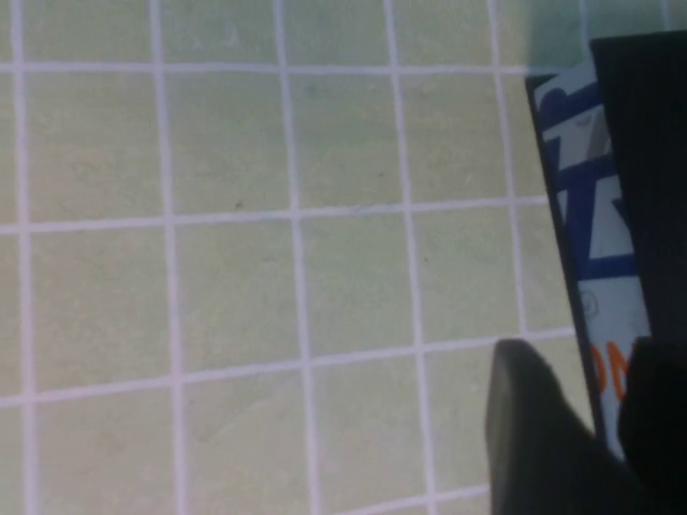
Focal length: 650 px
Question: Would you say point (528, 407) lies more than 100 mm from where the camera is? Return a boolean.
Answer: false

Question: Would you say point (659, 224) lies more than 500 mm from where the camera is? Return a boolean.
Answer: false

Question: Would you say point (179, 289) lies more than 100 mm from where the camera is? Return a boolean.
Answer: true

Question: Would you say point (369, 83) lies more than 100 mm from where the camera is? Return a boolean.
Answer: true

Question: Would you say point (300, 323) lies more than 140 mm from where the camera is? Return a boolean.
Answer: true

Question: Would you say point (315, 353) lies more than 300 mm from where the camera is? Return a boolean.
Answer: false

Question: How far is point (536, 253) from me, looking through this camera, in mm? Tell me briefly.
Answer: About 234 mm.

